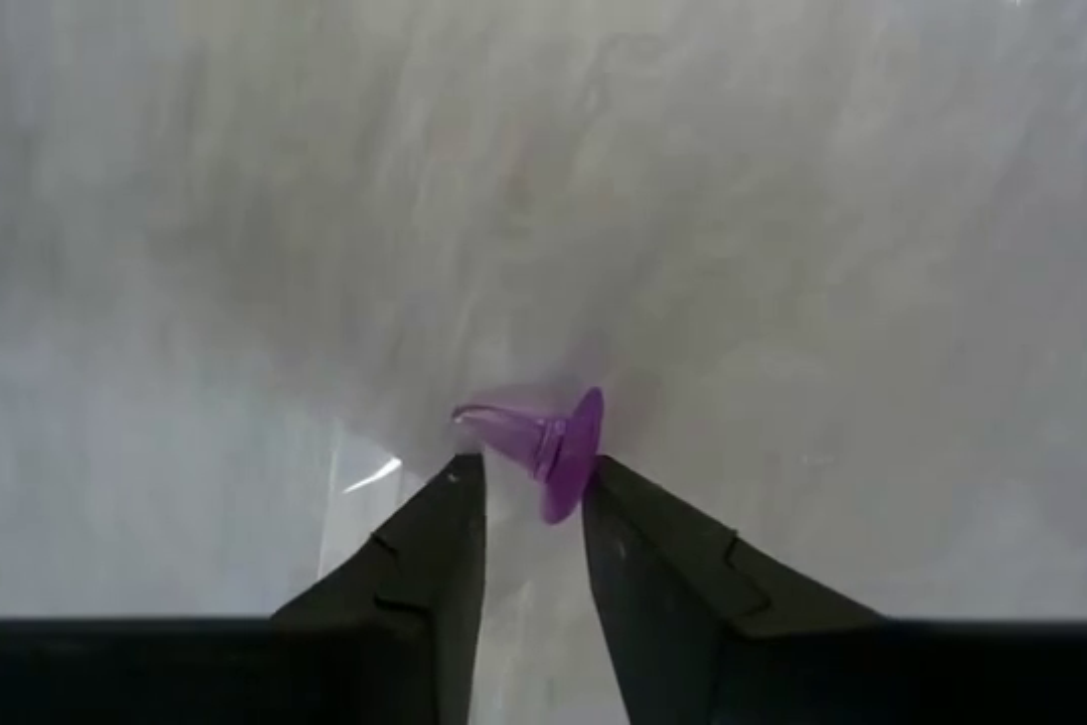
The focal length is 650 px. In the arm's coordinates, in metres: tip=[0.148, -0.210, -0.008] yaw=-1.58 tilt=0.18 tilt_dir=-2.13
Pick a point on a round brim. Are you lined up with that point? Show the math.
Round brim: at (558, 500)
Going straight down, the gripper lands at: (534, 482)
Gap right in the image: about 0.004 m
Gap up in the image: about -0.005 m
Image right, in the arm's axes = (cos(yaw), sin(yaw)) = (cos(-1.58), sin(-1.58)) = (-0.009, -1.000)
Image up, in the arm's axes = (-sin(yaw), cos(yaw)) = (1.000, -0.009)
Move = gap right * image right + gap up * image up = 0.004 * (-0.009, -1.000) + (-0.005) * (1.000, -0.009) = (-0.005, -0.004) m
Goal = tip + move = (0.148, -0.210) + (-0.005, -0.004) = (0.143, -0.214) m
Distance to move = sqrt((-0.005)^2 + (-0.004)^2) = 0.006 m
Lined up (within 0.02 m)? 0.006 < 0.02, so yes
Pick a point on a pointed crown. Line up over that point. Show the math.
Pointed crown: at (500, 421)
Going straight down, the gripper lands at: (534, 482)
Gap right in the image: about -0.006 m
Gap up in the image: about 0.012 m
Image right, in the arm's axes = (cos(yaw), sin(yaw)) = (cos(-1.58), sin(-1.58)) = (-0.009, -1.000)
Image up, in the arm's axes = (-sin(yaw), cos(yaw)) = (1.000, -0.009)
Move = gap right * image right + gap up * image up = -0.006 * (-0.009, -1.000) + 0.012 * (1.000, -0.009) = (0.012, 0.006) m
Goal = tip + move = (0.148, -0.210) + (0.012, 0.006) = (0.160, -0.204) m
Distance to move = sqrt(0.012^2 + 0.006^2) = 0.013 m
Lined up before the move (within 0.02 m)? 0.013 < 0.02, so yes
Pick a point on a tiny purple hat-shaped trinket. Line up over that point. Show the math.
Tiny purple hat-shaped trinket: at (560, 438)
Going straight down, the gripper lands at: (534, 482)
Gap right in the image: about 0.004 m
Gap up in the image: about 0.008 m
Image right, in the arm's axes = (cos(yaw), sin(yaw)) = (cos(-1.58), sin(-1.58)) = (-0.009, -1.000)
Image up, in the arm's axes = (-sin(yaw), cos(yaw)) = (1.000, -0.009)
Move = gap right * image right + gap up * image up = 0.004 * (-0.009, -1.000) + 0.008 * (1.000, -0.009) = (0.008, -0.004) m
Goal = tip + move = (0.148, -0.210) + (0.008, -0.004) = (0.156, -0.214) m
Distance to move = sqrt(0.008^2 + (-0.004)^2) = 0.009 m
Lined up before the move (within 0.02 m)? 0.009 < 0.02, so yes
